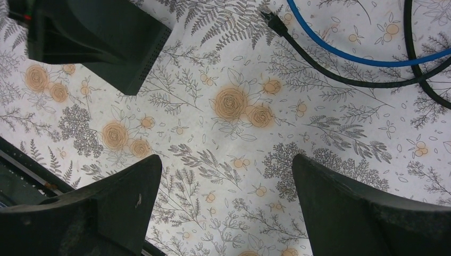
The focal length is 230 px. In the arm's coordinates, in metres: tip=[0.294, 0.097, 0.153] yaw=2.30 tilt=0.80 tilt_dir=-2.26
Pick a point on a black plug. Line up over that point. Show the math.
Black plug: at (274, 22)
Where the gripper would land: (246, 134)
Offset right in the picture ≈ 0.034 m
Offset up in the picture ≈ 0.132 m
Picture right, in the arm's axes = (cos(yaw), sin(yaw)) = (cos(2.30), sin(2.30)) = (-0.666, 0.746)
Picture up, in the arm's axes = (-sin(yaw), cos(yaw)) = (-0.746, -0.666)
Move = offset right × picture right + offset up × picture up = 0.034 × (-0.666, 0.746) + 0.132 × (-0.746, -0.666) = (-0.121, -0.063) m
New position = tip + move = (0.294, 0.097) + (-0.121, -0.063) = (0.173, 0.034) m
Length of the move = √((-0.121)² + (-0.063)²) = 0.136 m
Lined up before the move (within 0.02 m)? 0.136 ≥ 0.02, so no
